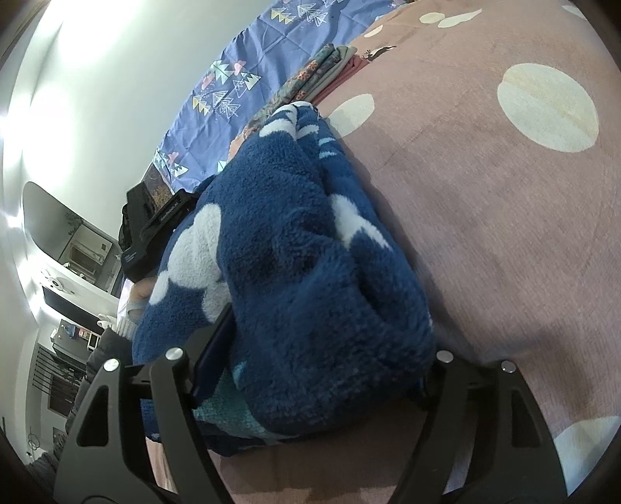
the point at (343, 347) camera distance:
6.5 centimetres
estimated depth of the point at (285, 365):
7.2 centimetres
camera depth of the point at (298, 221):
8.8 centimetres
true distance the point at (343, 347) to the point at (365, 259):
3.1 centimetres
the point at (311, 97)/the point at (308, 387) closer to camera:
the point at (308, 387)
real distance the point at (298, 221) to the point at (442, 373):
7.6 centimetres
